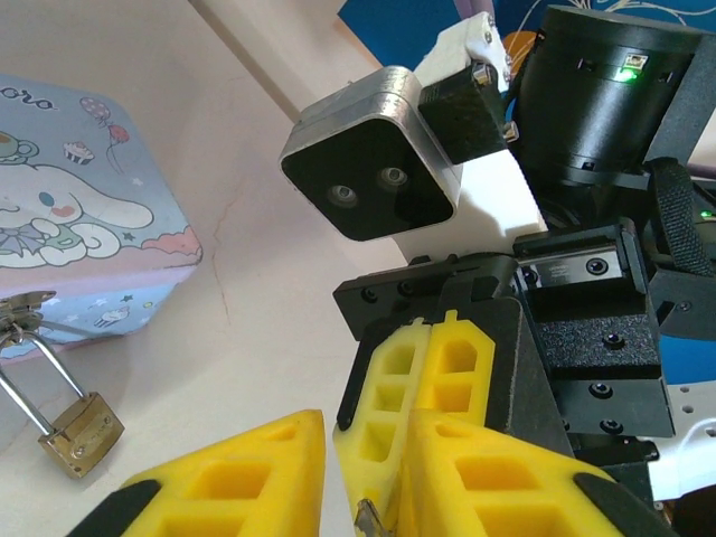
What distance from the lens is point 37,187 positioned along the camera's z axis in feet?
0.650

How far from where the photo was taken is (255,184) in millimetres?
459

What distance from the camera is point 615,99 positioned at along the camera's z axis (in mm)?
159

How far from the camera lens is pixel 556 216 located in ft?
0.609

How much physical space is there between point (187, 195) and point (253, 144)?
0.152 metres

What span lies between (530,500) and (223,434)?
0.245 meters

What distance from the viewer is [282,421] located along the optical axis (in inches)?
3.33

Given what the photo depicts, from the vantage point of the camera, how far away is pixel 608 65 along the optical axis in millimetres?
155

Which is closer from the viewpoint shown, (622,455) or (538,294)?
(538,294)

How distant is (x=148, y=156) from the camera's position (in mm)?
260

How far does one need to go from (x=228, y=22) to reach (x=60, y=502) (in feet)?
2.282

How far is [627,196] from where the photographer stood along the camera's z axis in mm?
191

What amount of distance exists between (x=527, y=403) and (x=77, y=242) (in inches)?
7.70

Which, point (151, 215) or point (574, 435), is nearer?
point (574, 435)

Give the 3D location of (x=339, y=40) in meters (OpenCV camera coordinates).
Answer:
(-0.028, -0.330, 0.637)

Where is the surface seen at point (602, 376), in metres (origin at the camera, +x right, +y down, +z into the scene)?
(0.075, 0.034, 0.135)

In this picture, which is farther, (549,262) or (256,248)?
(256,248)
